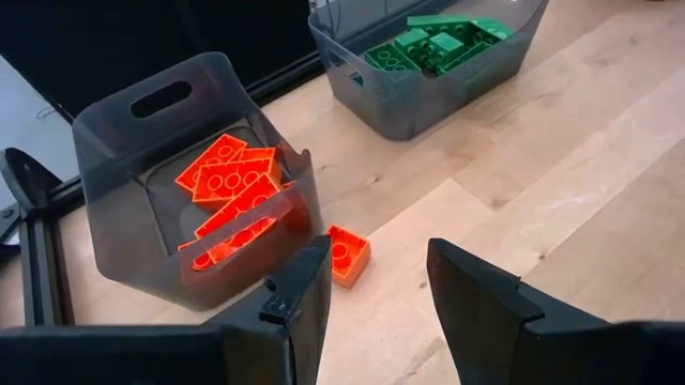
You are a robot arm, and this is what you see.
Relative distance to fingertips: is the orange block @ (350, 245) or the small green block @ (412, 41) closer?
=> orange block
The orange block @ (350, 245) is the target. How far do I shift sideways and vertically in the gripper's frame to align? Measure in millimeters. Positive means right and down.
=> [-7, 62]
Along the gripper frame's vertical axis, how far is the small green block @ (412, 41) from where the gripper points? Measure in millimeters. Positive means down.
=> -84
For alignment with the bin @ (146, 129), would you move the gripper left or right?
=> left
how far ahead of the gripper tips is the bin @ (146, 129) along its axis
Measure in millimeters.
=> 229
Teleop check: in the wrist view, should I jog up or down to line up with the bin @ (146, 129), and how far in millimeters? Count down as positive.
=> -4
